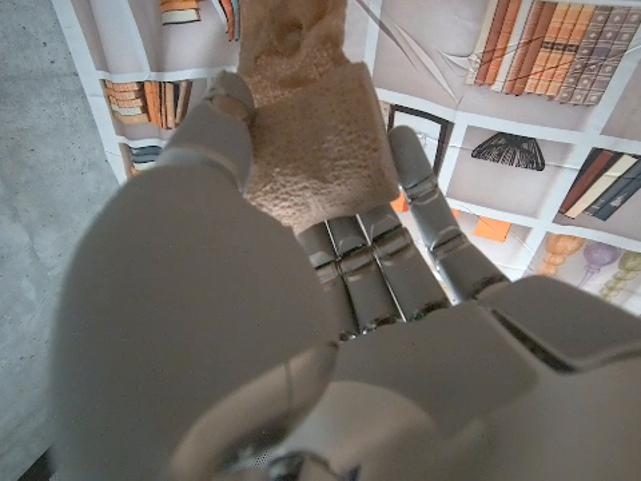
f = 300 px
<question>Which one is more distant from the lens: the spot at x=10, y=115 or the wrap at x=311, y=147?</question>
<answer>spot at x=10, y=115</answer>
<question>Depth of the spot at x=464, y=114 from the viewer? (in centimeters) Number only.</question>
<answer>46.9</answer>
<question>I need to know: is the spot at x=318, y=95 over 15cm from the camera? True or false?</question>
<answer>False</answer>
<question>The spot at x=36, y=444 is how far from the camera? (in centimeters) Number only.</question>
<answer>102.2</answer>
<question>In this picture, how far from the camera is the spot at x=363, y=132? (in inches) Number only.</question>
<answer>4.5</answer>
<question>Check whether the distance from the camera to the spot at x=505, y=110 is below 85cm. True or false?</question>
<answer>True</answer>
